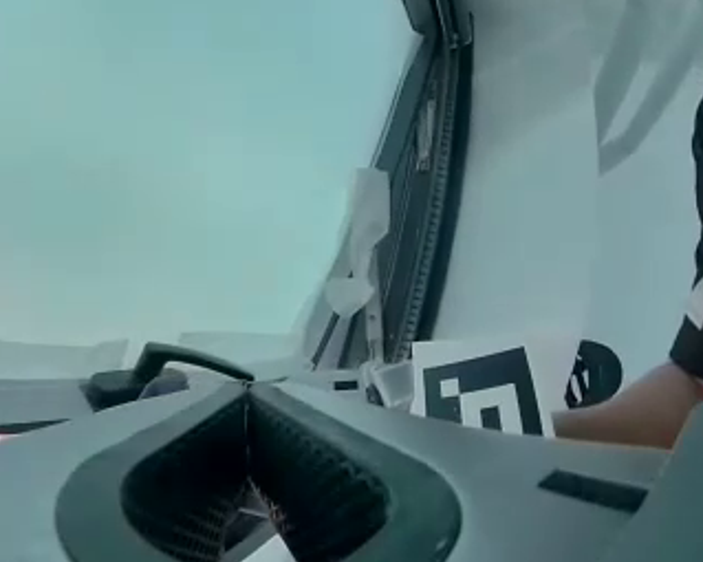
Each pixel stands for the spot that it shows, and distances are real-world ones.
The distance of point [303, 296] from point [411, 181] is about 310 mm.
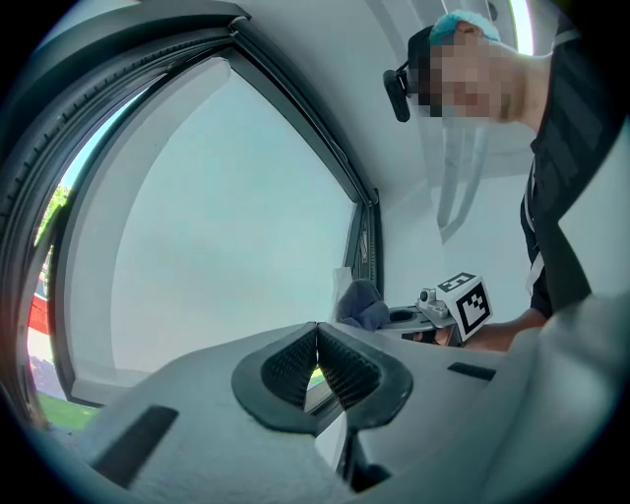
The distance of point [359, 124] from point [416, 168] is about 353 mm.
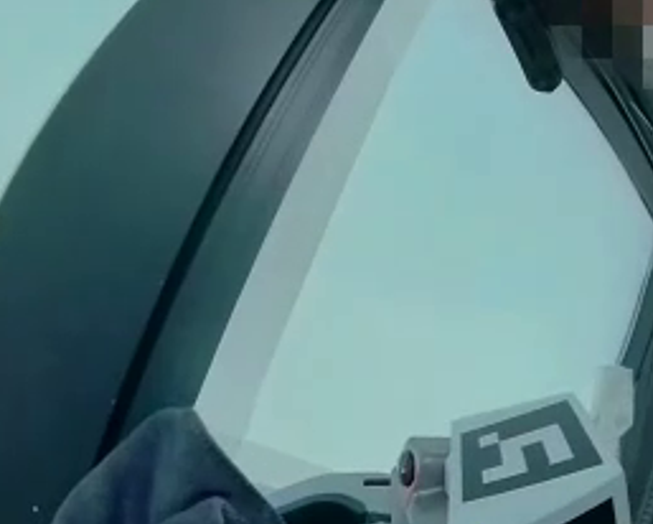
The distance of point [639, 359] from point [118, 387] is about 904 mm.
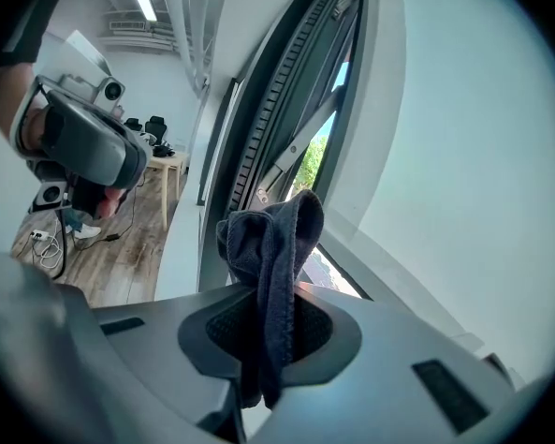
The distance of point [223, 87] from point [178, 225] is about 2201 mm.
